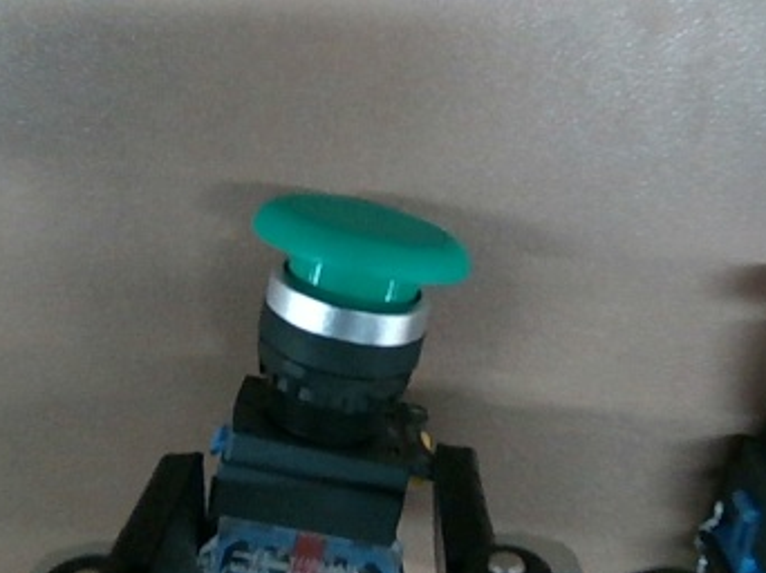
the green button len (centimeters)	4
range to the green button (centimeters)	15
